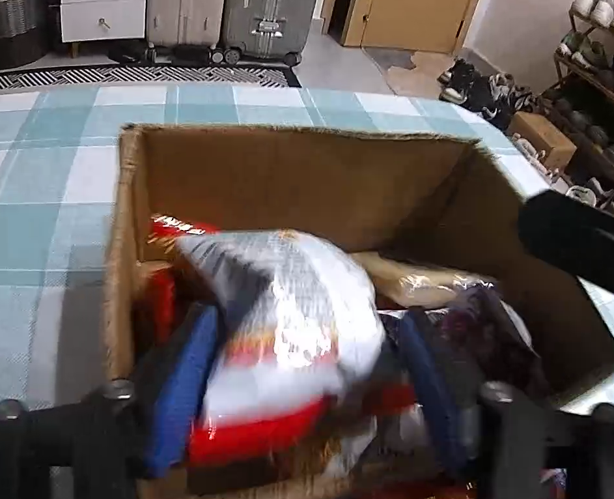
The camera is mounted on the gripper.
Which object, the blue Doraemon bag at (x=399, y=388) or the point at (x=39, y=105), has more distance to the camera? I can't answer that: there isn't a blue Doraemon bag in the photo.
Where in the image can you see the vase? I can't find the vase in this picture.
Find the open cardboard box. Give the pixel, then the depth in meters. (x=295, y=172), 0.26 metres
